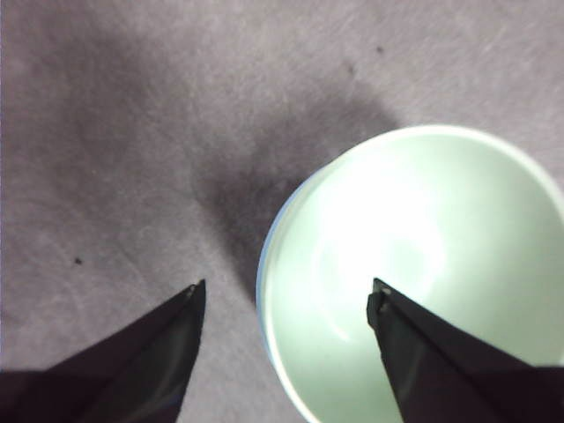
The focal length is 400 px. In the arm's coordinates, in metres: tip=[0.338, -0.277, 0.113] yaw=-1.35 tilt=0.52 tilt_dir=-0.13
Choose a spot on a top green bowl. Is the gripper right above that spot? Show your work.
Top green bowl: pixel (414, 265)
Where the gripper would land: (266, 284)
Error right in the picture ≈ 0.098 m
Error up in the picture ≈ 0.008 m
Picture right, in the arm's axes = (cos(yaw), sin(yaw)) = (cos(-1.35), sin(-1.35)) = (0.219, -0.976)
Picture up, in the arm's axes = (-sin(yaw), cos(yaw)) = (0.976, 0.219)
Move = error right * picture right + error up * picture up = 0.098 * (0.219, -0.976) + 0.008 * (0.976, 0.219) = (0.029, -0.094) m
Target = tip + move = (0.338, -0.277) + (0.029, -0.094) = (0.367, -0.371) m
Distance to move = sqrt(0.029^2 + (-0.094)^2) = 0.098 m
Lined up (within 0.02 m)? 0.098 >= 0.02, so no
